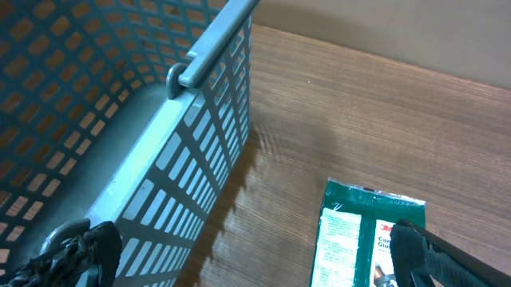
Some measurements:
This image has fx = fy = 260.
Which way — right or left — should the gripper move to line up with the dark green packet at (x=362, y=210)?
right
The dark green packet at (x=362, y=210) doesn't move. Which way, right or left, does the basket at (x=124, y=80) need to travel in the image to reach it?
right
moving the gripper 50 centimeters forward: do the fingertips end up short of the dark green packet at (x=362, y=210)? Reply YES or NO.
NO
